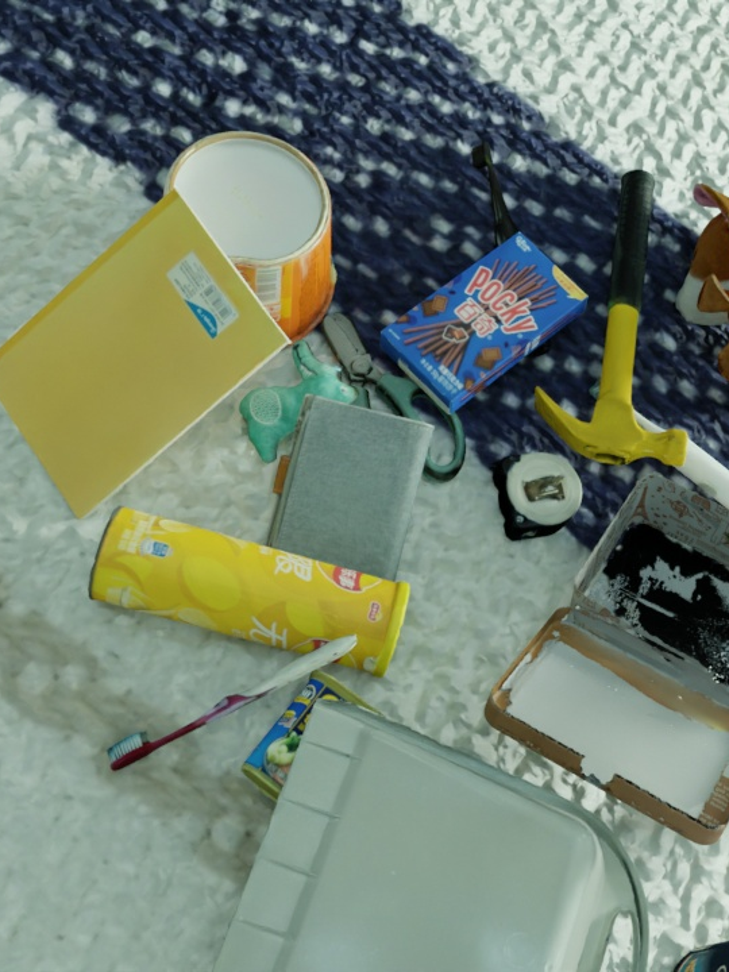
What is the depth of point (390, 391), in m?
0.990
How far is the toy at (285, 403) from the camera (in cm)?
96.3
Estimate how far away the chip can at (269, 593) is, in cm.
88.0
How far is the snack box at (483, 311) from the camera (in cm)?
101.3
